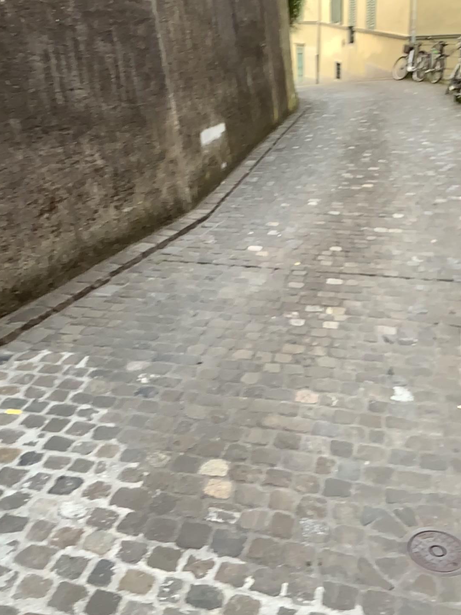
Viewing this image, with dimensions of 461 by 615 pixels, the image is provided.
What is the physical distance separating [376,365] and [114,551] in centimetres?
146

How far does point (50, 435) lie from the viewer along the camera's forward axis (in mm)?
2554

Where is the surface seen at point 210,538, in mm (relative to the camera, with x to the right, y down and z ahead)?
(-60, 676, 2055)

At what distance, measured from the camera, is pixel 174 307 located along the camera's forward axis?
3657 mm

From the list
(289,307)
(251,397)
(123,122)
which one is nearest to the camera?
(251,397)

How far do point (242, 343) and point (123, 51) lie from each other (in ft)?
7.61

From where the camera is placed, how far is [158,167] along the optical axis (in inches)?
194

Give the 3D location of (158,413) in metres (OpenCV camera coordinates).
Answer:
(-0.28, 0.41, 2.69)

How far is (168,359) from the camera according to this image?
10.2 feet

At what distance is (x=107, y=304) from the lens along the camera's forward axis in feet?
12.2

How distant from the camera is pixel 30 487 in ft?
7.48

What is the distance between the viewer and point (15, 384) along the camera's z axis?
2.92 meters

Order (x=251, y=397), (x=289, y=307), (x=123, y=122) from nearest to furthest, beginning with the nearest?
(x=251, y=397) < (x=289, y=307) < (x=123, y=122)

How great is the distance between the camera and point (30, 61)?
11.8 feet

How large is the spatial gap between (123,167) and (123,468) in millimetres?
2606

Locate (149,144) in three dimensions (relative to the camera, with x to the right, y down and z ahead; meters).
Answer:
(-0.57, -1.15, 4.79)

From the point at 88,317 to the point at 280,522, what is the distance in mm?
1807

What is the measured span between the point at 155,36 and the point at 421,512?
12.8 ft

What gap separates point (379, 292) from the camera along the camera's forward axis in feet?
12.4

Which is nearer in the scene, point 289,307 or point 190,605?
point 190,605

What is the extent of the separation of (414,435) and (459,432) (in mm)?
169
